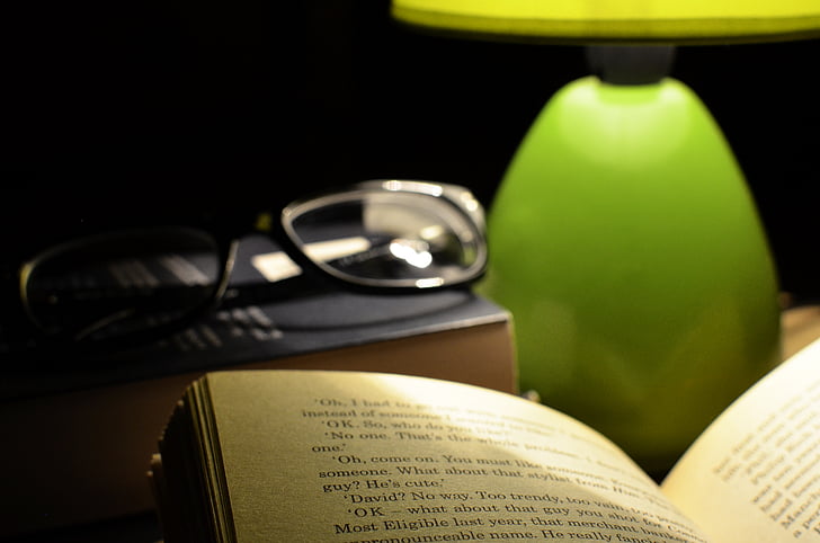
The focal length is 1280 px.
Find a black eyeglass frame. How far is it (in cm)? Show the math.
Position in the image: (285, 243)
Endpoints: (25, 311), (481, 216)
Span in pixels = √((481 - 25)² + (311 - 216)²) = 466 px
Actual span ≈ 12.3 cm
Depth = focal length × actual span / span in pixels = 1280 × 12.3 / 466 = 33.8 cm
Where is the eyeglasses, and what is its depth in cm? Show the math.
Position in the image: (205, 261)
Endpoints: (23, 302), (482, 221)
Span in pixels = √((482 - 23)² + (302 - 221)²) = 466 px
Actual span ≈ 12.8 cm
Depth = focal length × actual span / span in pixels = 1280 × 12.8 / 466 = 35.2 cm
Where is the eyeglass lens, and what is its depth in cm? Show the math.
Position in the image: (388, 238)
Endpoints: (286, 227), (482, 249)
Span in pixels = √((482 - 286)² + (249 - 227)²) = 197 px
Actual span ≈ 5.7 cm
Depth = focal length × actual span / span in pixels = 1280 × 5.7 / 197 = 37.0 cm
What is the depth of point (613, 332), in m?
0.296
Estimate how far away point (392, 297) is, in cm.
32.7
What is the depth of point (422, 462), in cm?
24.6
